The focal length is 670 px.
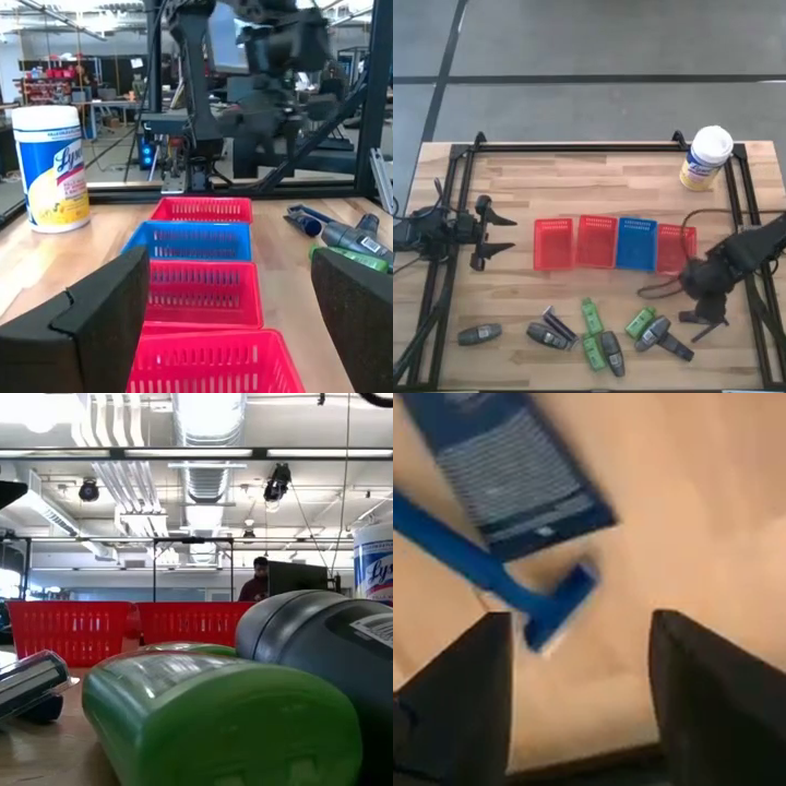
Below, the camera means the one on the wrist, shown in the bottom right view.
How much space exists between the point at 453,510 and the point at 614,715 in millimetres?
109

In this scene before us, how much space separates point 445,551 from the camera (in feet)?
0.721

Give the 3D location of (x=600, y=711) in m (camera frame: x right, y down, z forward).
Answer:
(0.004, 0.048, 0.273)

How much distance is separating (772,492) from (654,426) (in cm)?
4.3

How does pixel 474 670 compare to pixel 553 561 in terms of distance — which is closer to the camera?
pixel 474 670

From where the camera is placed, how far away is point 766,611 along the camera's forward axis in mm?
239

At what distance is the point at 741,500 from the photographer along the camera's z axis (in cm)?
21.4

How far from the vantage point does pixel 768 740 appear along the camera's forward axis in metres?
0.070

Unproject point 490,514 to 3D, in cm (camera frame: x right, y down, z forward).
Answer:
(-3.2, -2.4, 20.7)

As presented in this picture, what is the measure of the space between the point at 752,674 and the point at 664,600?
15.6 cm

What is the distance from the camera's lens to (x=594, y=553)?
0.751 ft

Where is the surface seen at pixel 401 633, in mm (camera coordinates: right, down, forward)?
(-73, 17, 255)

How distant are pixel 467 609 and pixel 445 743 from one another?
0.605 feet

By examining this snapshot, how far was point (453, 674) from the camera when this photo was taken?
0.264ft

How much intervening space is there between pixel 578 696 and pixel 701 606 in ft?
0.211

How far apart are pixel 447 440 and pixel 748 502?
9.6cm

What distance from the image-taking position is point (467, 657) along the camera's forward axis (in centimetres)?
8.6

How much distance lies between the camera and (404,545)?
231 millimetres

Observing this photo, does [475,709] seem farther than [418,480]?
No

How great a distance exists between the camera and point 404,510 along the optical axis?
214mm
